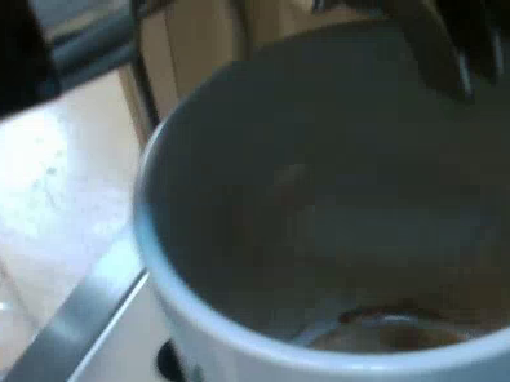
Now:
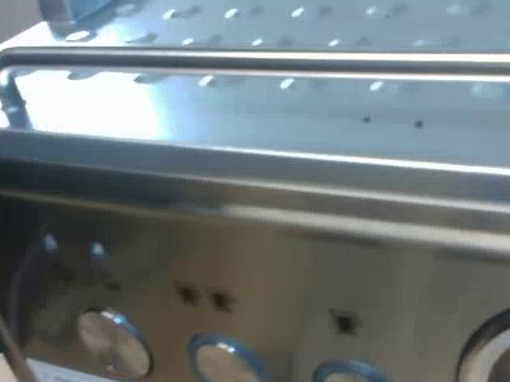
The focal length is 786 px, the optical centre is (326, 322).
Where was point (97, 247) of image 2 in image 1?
out of view
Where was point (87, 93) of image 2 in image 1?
out of view
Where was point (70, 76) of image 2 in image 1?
out of view
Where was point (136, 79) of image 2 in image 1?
out of view
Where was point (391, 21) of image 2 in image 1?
out of view
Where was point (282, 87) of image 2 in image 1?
out of view
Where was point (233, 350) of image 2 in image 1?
out of view
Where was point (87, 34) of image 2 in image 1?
out of view
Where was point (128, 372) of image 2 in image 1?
out of view
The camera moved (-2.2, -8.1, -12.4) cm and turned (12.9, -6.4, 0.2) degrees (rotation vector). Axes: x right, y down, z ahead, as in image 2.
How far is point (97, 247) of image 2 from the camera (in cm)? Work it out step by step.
Match in image 1: out of view, so can't triangulate
Depth by eye ~ 15.7 cm
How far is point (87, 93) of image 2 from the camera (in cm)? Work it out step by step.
Match in image 1: out of view, so can't triangulate
Depth by eye ~ 15.6 cm
